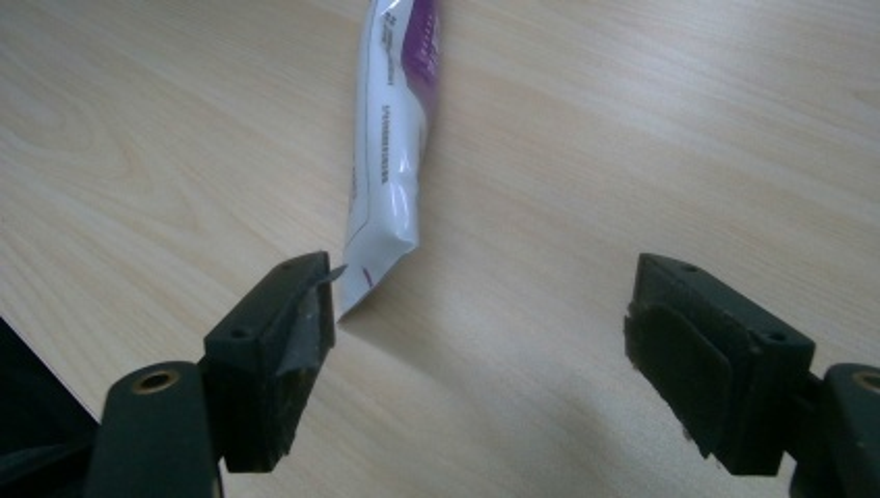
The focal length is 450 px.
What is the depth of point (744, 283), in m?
0.143
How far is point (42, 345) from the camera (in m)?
0.149
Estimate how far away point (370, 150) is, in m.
0.135
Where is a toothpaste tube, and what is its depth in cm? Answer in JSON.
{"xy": [401, 28], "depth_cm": 17.5}
